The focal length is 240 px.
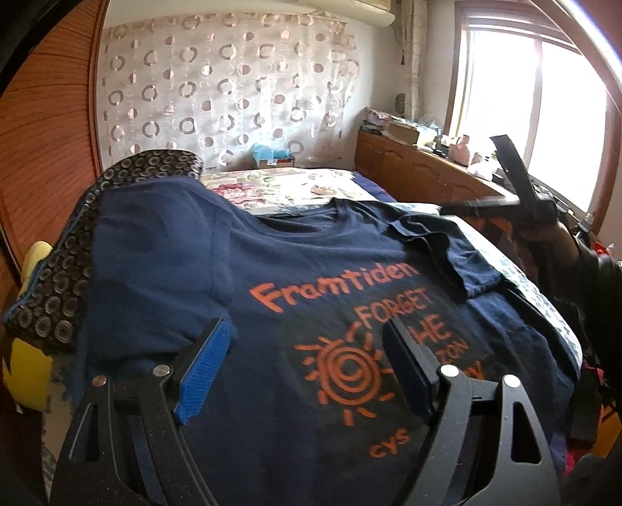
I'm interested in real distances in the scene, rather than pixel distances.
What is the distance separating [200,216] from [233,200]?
84.7cm

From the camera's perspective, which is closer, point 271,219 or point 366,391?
point 366,391

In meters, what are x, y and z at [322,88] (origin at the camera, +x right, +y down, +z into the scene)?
(0.151, -1.508, 1.669)

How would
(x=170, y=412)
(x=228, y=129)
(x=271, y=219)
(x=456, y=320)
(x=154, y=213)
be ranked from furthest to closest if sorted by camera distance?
(x=228, y=129) > (x=271, y=219) > (x=456, y=320) > (x=154, y=213) > (x=170, y=412)

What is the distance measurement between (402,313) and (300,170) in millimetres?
1349

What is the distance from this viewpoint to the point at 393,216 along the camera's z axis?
378mm

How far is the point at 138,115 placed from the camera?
1272 mm

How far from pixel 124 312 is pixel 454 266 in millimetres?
363

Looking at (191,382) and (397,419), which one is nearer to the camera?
(191,382)

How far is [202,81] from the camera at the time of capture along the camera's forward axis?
1.33 metres

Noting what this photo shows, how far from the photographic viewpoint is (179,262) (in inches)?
6.82

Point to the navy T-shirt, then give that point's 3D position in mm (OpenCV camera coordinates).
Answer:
(240, 249), at (-68, -15, 249)

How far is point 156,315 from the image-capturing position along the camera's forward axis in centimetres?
13.1

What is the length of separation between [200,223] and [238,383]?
0.16 m

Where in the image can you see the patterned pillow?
(62, 273)

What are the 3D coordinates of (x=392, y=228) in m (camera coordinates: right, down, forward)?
(0.134, -0.053, 0.348)

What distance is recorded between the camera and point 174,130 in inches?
58.69

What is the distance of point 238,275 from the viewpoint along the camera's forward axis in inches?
8.81

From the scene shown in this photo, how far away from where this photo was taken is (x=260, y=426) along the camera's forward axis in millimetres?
127
